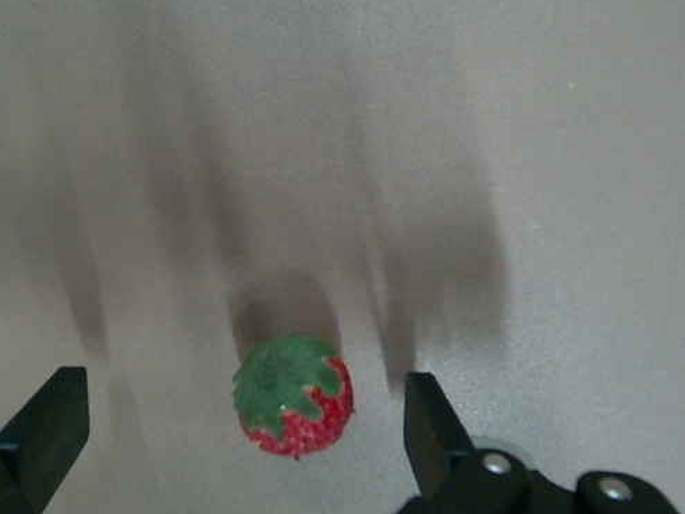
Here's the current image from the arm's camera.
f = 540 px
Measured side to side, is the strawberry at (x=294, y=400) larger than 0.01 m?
yep
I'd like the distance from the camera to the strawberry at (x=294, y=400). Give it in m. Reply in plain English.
The z-distance from the camera to the strawberry at (x=294, y=400) is 0.143 m.
